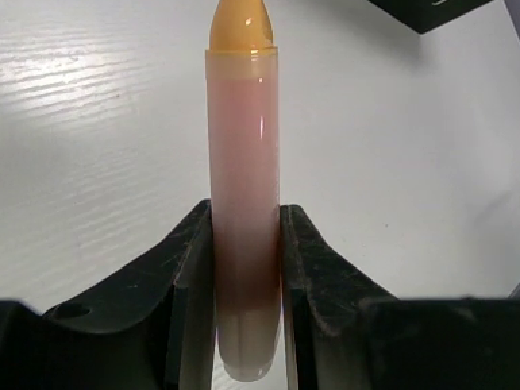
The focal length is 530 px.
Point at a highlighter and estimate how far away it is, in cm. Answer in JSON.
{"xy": [242, 69], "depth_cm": 11.3}
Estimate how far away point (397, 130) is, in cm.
43.4
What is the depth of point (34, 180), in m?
0.232
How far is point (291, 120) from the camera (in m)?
0.352
